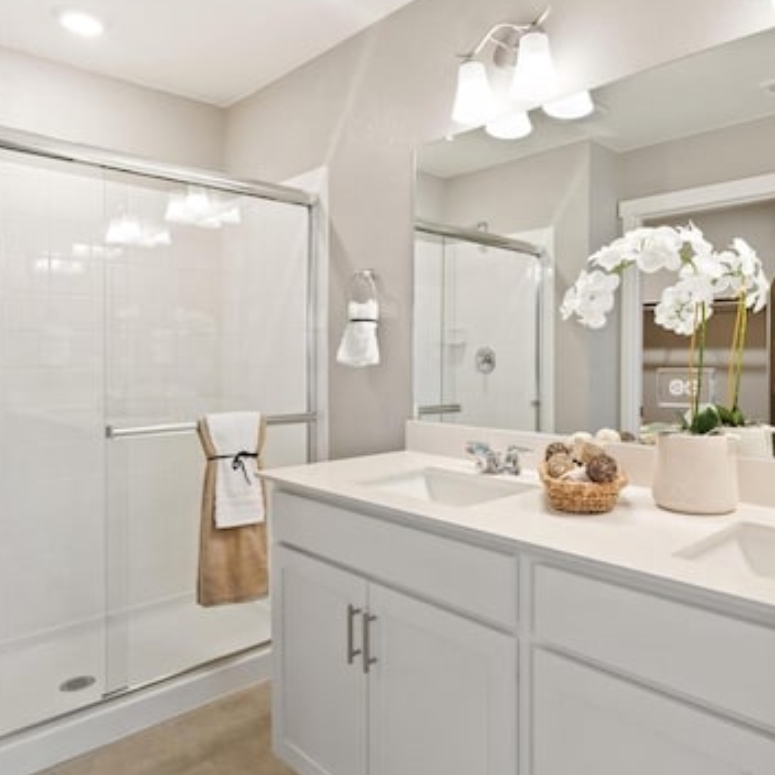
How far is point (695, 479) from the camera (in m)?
1.311
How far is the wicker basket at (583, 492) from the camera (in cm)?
132.9
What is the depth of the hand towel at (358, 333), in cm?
218.4
